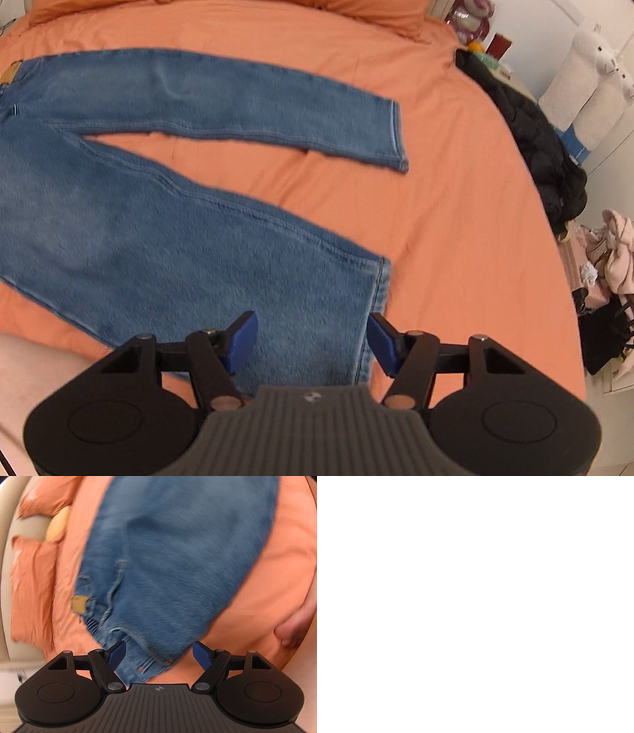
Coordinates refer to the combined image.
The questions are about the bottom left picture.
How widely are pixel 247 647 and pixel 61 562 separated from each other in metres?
0.60

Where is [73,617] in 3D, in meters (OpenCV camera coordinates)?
(-0.247, 0.018, 0.372)

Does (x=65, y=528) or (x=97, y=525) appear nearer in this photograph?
(x=97, y=525)

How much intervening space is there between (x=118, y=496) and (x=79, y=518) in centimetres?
21.5

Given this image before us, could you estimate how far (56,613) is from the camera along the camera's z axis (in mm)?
485

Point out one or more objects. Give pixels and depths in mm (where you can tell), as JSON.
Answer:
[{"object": "jeans", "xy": [178, 555]}, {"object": "person", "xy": [291, 634]}, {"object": "yellow cushion", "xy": [57, 525], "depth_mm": 491}]

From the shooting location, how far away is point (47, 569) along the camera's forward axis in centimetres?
52.4

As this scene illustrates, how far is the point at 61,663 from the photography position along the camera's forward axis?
78 millimetres

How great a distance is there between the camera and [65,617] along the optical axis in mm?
417

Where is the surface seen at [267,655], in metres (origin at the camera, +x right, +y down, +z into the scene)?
(0.118, 0.048, 0.119)

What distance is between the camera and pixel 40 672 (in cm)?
5.7

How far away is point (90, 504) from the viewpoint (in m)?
0.31

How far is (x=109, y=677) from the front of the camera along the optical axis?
67mm

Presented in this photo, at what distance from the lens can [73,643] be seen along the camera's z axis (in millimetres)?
383

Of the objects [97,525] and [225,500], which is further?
[97,525]

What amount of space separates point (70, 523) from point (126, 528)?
38.8 cm

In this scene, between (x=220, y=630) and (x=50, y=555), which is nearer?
(x=220, y=630)

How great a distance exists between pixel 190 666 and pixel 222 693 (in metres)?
0.12
